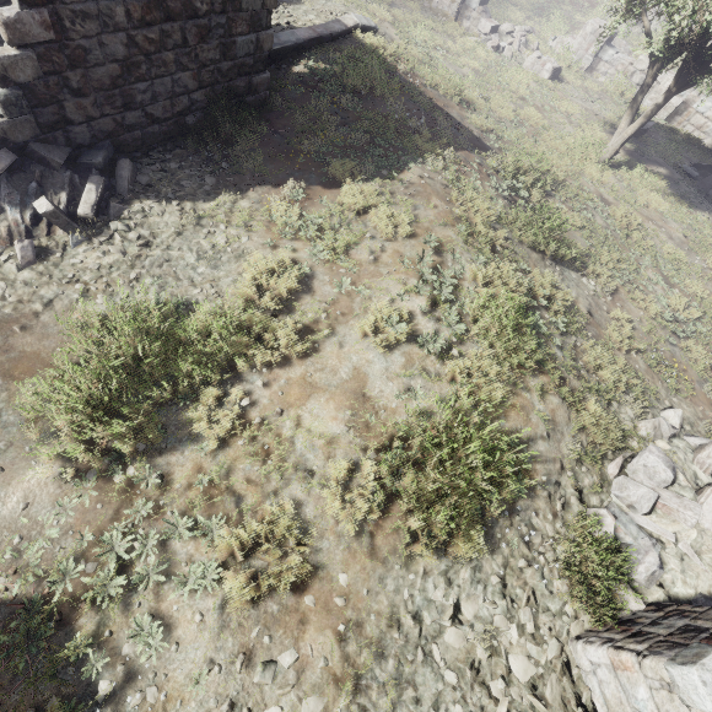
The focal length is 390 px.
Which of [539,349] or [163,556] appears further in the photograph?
[539,349]

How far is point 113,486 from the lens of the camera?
463cm

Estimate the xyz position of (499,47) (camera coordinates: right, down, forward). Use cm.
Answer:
(643, -1385, 1691)

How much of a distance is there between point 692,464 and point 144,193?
10450 mm

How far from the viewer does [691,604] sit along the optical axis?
15.6 feet

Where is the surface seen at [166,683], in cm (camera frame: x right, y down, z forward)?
(-174, 300, 379)

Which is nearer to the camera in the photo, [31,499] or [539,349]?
[31,499]

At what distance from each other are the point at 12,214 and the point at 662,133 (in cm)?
2365

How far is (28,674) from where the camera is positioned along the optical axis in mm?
3696

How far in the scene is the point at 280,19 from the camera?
11746 millimetres

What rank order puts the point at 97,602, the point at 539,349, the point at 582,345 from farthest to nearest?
1. the point at 582,345
2. the point at 539,349
3. the point at 97,602

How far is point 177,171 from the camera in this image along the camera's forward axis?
25.3 ft

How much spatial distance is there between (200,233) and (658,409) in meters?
8.84

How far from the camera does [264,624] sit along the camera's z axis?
13.4 ft

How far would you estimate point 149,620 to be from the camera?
399 cm

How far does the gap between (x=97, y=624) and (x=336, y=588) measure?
2.31 metres

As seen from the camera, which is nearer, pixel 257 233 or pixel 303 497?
pixel 303 497

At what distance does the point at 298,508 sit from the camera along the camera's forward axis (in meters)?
4.63

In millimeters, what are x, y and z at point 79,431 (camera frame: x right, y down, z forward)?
(-3301, 894, 4856)

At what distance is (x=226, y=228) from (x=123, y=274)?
187cm

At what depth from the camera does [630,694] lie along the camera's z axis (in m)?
3.83

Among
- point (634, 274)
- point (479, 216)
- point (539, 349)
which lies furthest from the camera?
point (634, 274)

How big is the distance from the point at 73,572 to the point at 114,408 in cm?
170
